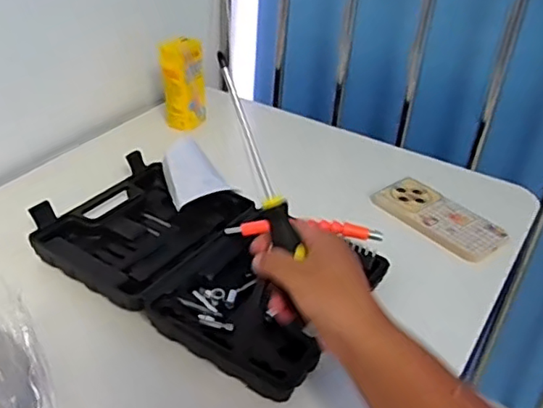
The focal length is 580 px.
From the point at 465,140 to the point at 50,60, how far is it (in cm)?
70.0

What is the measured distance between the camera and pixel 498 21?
866 mm

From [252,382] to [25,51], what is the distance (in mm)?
688

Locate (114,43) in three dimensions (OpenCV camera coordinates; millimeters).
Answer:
(-262, -266, 947)

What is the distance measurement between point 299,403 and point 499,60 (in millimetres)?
644

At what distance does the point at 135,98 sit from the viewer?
3.204ft

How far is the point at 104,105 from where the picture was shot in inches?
38.05

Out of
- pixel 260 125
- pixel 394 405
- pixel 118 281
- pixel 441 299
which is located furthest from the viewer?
pixel 260 125

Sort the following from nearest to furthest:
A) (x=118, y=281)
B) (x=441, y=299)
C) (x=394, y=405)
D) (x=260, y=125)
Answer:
1. (x=394, y=405)
2. (x=118, y=281)
3. (x=441, y=299)
4. (x=260, y=125)

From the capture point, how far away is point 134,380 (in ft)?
1.694

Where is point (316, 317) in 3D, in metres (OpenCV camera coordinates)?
(0.032, 0.082, 0.416)

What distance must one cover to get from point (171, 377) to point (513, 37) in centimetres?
69.5

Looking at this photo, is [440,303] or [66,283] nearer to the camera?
[66,283]

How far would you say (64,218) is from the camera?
64.8 cm

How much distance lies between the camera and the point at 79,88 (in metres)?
0.951

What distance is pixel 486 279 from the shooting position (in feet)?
2.515

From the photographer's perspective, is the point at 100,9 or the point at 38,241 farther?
the point at 100,9

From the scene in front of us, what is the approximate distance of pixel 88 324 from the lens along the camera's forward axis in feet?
1.826

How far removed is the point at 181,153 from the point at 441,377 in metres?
0.452

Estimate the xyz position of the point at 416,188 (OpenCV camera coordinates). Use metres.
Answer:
(0.193, -0.021, 0.777)

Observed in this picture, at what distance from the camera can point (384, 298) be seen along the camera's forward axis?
0.849m

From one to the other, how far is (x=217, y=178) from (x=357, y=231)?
0.624 feet

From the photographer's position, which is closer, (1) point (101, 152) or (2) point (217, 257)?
(2) point (217, 257)
